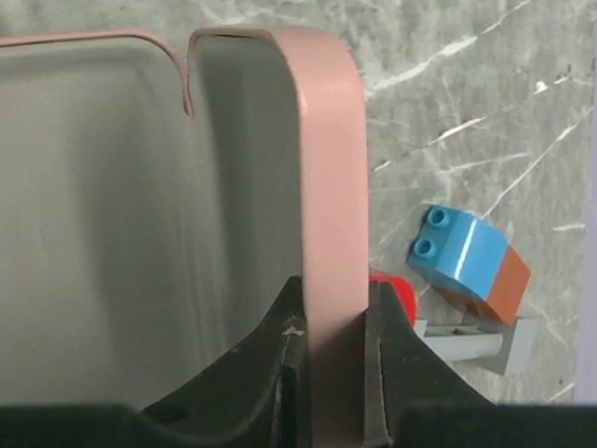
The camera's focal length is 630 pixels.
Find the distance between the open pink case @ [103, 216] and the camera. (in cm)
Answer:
roughly 17.5cm
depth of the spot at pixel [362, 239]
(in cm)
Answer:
roughly 11.6cm
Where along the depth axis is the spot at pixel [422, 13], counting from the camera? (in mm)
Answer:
roughly 264mm
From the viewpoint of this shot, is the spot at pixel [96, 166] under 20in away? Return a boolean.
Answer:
true
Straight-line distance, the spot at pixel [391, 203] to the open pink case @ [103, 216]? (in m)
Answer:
roughly 0.137m
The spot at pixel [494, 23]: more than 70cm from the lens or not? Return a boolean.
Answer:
false
